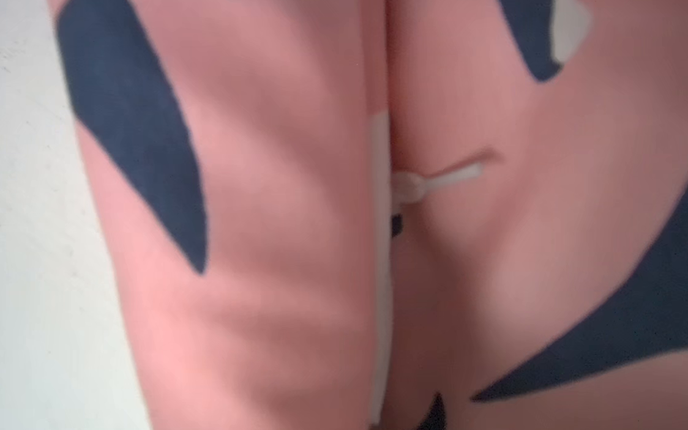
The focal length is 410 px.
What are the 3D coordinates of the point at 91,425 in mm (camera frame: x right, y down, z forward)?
(-84, 66, 122)

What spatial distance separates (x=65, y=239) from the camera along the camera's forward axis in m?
0.125

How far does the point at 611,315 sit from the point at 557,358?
0.042 ft

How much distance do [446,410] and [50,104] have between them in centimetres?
14.6

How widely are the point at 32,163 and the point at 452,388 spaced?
0.146 m

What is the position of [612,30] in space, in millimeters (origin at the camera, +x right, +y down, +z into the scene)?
(48, -31, 86)

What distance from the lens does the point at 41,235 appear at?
127mm

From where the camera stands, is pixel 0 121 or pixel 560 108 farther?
pixel 0 121

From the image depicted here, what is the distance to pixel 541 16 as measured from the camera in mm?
87

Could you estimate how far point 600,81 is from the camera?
0.087 m

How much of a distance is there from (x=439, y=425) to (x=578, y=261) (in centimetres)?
4.6

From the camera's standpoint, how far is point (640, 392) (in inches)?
3.65

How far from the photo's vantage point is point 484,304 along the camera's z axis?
3.75 inches

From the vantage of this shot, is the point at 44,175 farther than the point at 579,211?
Yes

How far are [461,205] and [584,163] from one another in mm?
23

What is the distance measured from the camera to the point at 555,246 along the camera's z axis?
0.090 meters

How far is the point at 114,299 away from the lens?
4.71 inches

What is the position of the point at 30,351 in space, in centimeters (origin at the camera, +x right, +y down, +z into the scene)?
(-11.2, 4.5, 12.9)

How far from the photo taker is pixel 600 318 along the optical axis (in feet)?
0.300

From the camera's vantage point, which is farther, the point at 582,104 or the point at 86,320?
the point at 86,320
